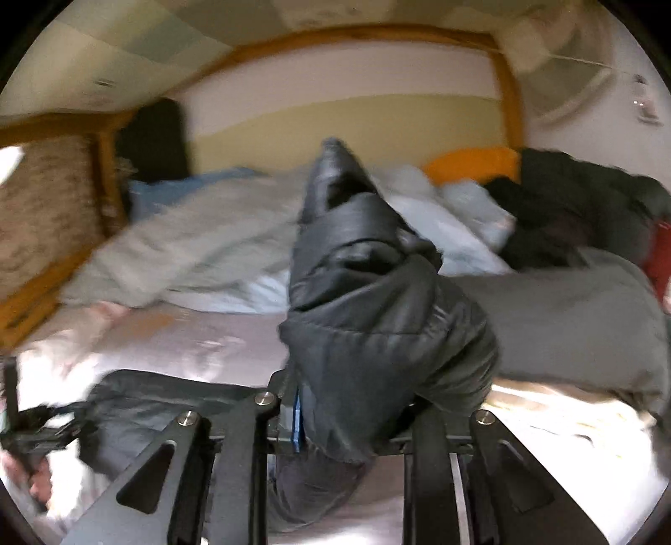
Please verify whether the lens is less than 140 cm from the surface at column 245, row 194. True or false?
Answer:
true
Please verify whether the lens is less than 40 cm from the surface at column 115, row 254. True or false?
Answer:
false
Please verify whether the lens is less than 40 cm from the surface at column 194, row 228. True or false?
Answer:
false
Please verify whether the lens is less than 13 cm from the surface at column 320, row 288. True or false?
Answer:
true
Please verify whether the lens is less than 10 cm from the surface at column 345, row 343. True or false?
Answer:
true
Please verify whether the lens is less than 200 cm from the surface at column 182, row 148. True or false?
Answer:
true
